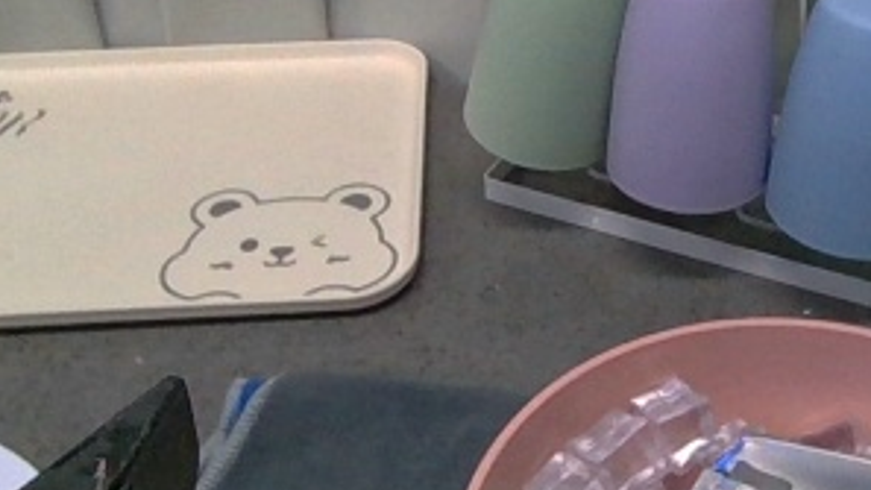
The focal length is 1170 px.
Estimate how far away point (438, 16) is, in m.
0.752
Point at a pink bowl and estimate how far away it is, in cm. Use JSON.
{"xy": [778, 374], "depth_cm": 39.9}
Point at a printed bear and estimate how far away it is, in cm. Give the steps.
Position in the image: (303, 247)
Opposite edges: (181, 249), (386, 240)
Size in pixels = √((386 − 181)² + (249 − 240)²) = 205 px
True size ≈ 10.5 cm
Distance from the camera = focal length × true size ÷ size in pixels = 1170 × 10.5 ÷ 205 = 59.9 cm
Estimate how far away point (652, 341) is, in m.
0.389
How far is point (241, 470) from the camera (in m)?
0.455
